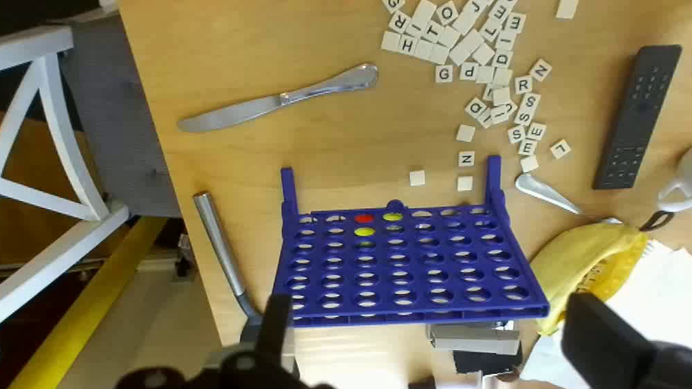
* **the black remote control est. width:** 5 cm
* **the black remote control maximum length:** 18 cm
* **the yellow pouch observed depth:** 69 cm
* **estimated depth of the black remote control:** 59 cm
